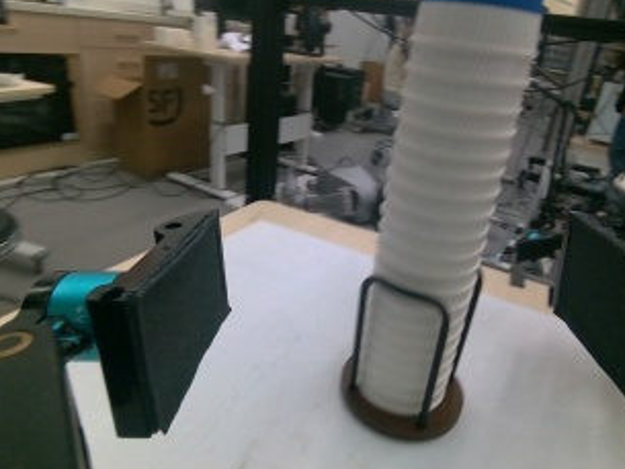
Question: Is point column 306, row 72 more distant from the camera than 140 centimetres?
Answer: yes

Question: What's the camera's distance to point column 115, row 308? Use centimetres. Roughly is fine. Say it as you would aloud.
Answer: seven centimetres

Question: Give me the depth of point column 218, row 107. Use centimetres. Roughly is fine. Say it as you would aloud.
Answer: two hundred twenty-four centimetres

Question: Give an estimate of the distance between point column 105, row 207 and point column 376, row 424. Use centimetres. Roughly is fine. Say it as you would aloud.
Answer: two hundred twelve centimetres

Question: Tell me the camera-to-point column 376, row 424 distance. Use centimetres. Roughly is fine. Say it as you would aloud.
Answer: thirty-five centimetres

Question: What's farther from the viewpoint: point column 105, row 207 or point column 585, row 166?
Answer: point column 585, row 166

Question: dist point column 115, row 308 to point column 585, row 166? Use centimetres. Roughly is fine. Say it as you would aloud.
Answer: four hundred thirteen centimetres

